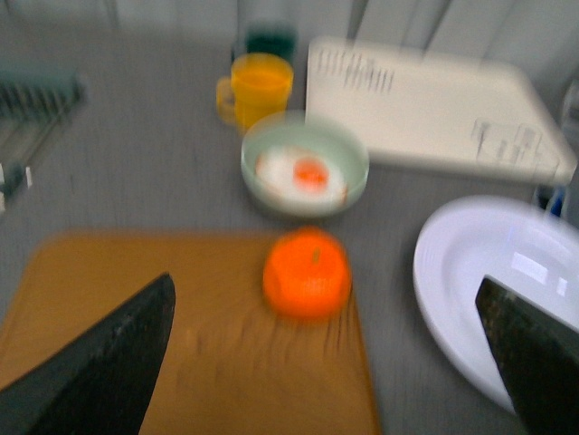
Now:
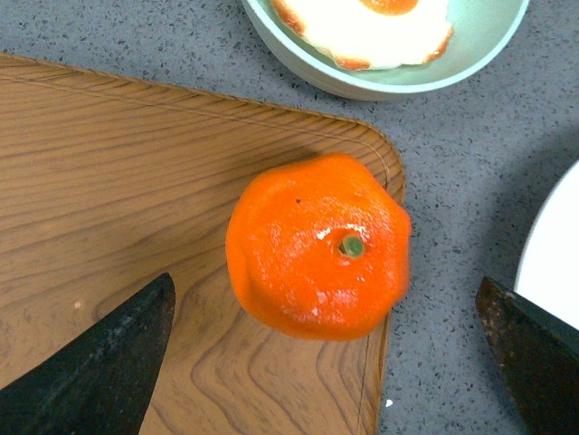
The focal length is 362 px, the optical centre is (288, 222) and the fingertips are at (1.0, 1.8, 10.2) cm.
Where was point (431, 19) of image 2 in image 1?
[338, 182]
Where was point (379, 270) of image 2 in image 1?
[331, 265]
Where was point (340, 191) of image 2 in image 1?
[307, 238]
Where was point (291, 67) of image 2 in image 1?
[276, 206]
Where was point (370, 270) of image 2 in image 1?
[327, 266]
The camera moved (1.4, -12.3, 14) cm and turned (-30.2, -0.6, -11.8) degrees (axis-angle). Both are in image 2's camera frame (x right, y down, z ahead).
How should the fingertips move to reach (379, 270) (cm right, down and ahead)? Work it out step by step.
In image 1: (331, 265)
Lens distortion: small
Corrected for the turn = (331, 265) rotated by (30.2, 0.6, 11.8) degrees = (349, 76)
Parallax in y = 76 − 270 = -194 px
Pixels from centre = 76 − 222 = -146 px
Depth = (focal length × move down − pixels from centre × move ahead) / parallax = (362 × (-12.3) − (-146) × 14) / (-194) = (-4452.6 − (-2044)) / (-194) = -2408.6 / (-194) = 12.4 cm
Right of the camera = (x − centre x) × depth / focal length = (379 − 288) × 12.4 / 362 = 3.1 cm
Down from the camera = (y − centre y) × depth / focal length = (270 − 222) × 12.4 / 362 = 1.6 cm
Offset = (right, down, depth) − fingertips = (3.1, 1.6, 12.4) − (1.0, 1.8, 10.2) = (2.1, -0.2, 2.2) cm
Would the fingertips close on that exact spot? no
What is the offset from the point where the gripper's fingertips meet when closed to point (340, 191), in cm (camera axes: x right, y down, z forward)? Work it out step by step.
In image 1: (307, 238)
Lens distortion: small
Corrected for the turn = (307, 238) rotated by (30.2, 0.6, 11.8) degrees = (331, 39)
Parallax in y = 39 − 191 = -152 px
Pixels from centre = 39 − 222 = -183 px
Depth = (focal length × move down − pixels from centre × move ahead) / parallax = (362 × (-12.3) − (-183) × 14) / (-152) = (-4452.6 − (-2562)) / (-152) = -1890.6 / (-152) = 12.4 cm
Right of the camera = (x − centre x) × depth / focal length = (340 − 288) × 12.4 / 362 = 1.8 cm
Down from the camera = (y − centre y) × depth / focal length = (191 − 222) × 12.4 / 362 = -1.1 cm
Offset = (right, down, depth) − fingertips = (1.8, -1.1, 12.4) − (1.0, 1.8, 10.2) = (0.8, -2.9, 2.2) cm
Would the fingertips close on that exact spot? no
